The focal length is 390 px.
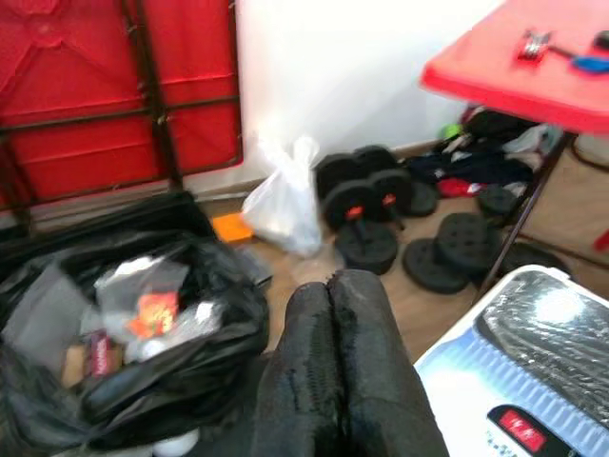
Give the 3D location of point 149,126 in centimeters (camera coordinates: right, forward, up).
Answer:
(-41.6, 101.7, 26.9)

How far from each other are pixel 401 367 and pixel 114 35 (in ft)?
3.338

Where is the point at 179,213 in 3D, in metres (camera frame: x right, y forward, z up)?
(-0.300, 0.906, 0.033)

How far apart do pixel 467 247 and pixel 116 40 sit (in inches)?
42.55

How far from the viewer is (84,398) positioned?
2.069 ft

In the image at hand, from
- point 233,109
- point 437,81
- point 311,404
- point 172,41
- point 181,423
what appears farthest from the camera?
point 233,109

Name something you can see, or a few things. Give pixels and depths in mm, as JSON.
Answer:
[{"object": "black trash bag", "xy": [124, 352], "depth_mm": 805}]

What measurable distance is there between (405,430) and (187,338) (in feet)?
2.511

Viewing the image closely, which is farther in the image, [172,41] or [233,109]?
[233,109]

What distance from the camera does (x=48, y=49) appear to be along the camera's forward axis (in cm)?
82.6

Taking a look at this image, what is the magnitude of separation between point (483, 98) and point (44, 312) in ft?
2.701

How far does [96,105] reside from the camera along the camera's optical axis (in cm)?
93.1

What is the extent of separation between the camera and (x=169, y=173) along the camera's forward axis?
42.21 inches

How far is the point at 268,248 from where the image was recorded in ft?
4.004

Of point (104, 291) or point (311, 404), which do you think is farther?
point (104, 291)

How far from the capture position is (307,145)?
3.778ft

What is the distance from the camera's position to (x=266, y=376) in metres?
0.072

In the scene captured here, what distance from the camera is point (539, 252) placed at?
3.687 ft
